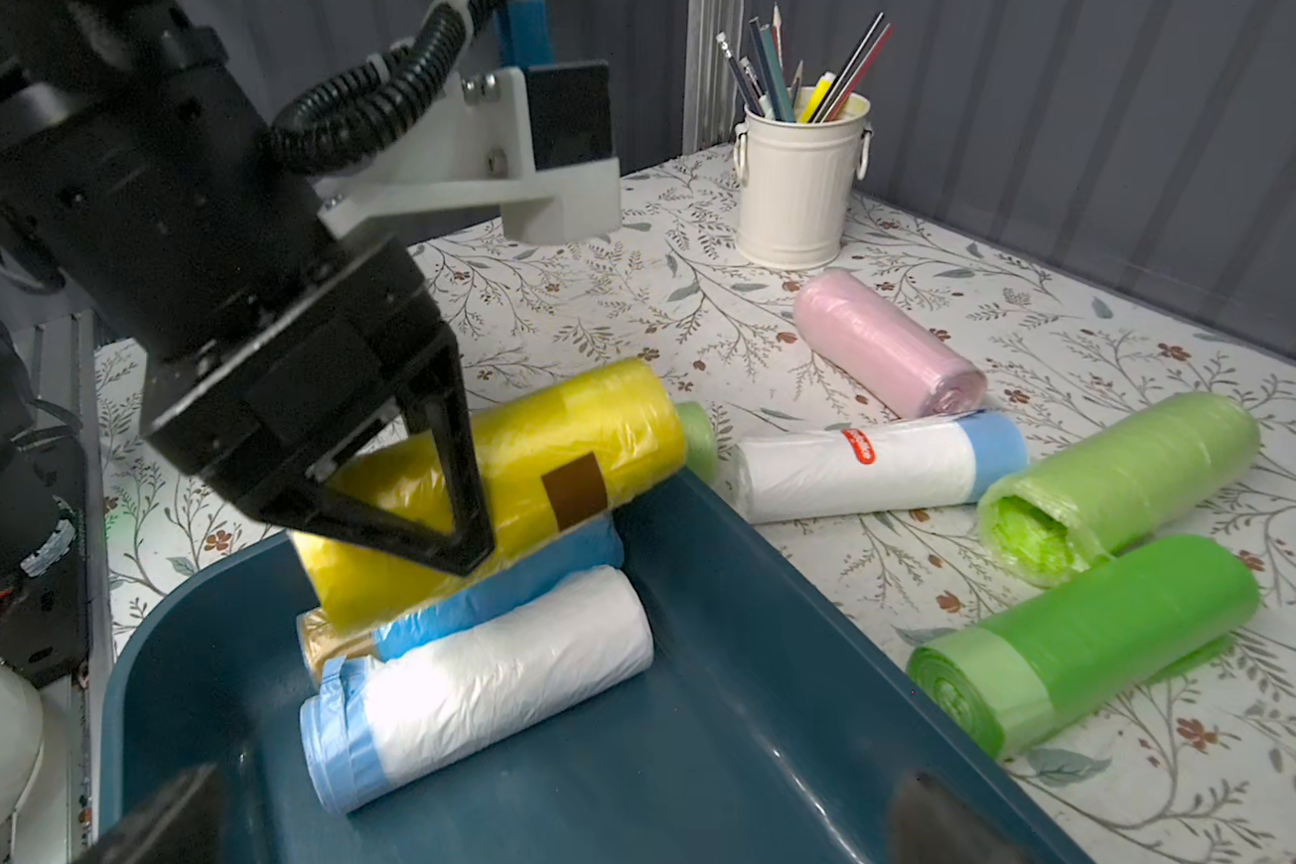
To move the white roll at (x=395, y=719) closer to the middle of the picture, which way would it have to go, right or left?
right
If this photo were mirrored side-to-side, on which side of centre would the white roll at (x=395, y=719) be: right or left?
right
